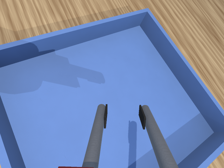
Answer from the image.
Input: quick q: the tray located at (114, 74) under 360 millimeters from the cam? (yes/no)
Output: Yes.
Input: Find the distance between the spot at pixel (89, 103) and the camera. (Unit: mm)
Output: 203 millimeters from the camera.
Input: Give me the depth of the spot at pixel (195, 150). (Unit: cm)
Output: 20.9 centimeters, roughly.
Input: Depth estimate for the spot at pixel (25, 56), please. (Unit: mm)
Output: Roughly 197 millimeters from the viewpoint.
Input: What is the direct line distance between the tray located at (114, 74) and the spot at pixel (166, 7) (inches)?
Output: Close to 9.1 inches.
